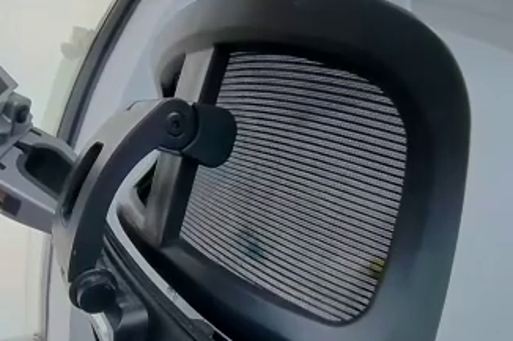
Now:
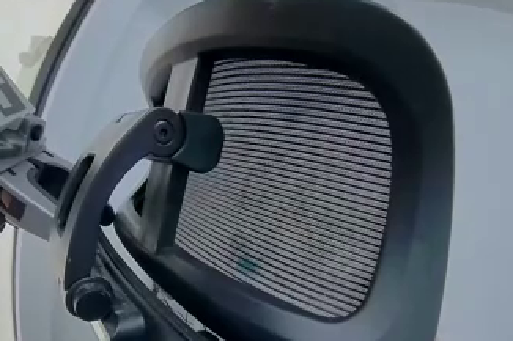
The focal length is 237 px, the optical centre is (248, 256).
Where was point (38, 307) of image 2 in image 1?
hidden
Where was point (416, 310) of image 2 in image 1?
moved
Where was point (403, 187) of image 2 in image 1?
moved
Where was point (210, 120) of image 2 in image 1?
moved
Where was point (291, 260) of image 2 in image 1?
moved
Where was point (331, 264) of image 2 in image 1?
moved
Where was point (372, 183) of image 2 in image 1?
moved
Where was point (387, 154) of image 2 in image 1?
moved
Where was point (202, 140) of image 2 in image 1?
moved
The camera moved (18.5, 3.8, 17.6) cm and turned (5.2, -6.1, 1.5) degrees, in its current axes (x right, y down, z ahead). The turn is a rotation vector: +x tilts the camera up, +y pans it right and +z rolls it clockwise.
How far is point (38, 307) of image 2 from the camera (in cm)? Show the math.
Same point in image 1: hidden, so can't triangulate
Estimated depth: about 57.9 cm
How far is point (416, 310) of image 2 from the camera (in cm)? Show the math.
Same point in image 1: it moved, so can't triangulate
Estimated depth: about 9.2 cm
